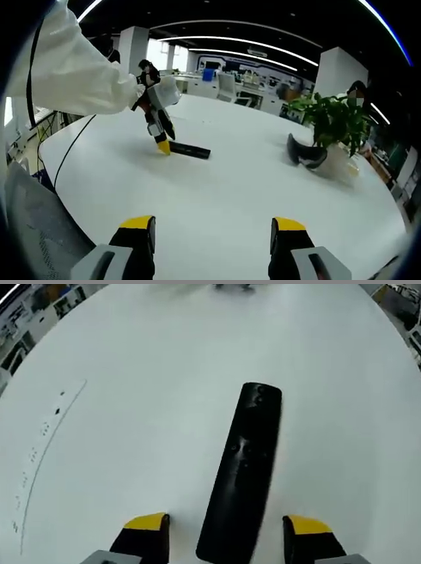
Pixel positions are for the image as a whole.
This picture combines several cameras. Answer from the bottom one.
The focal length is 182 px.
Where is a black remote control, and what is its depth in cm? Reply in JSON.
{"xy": [239, 472], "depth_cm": 13.1}
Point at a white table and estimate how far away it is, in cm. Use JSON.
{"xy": [134, 385], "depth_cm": 18.9}
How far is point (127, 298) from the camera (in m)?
0.342
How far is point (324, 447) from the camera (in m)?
0.155
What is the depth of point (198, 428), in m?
0.164
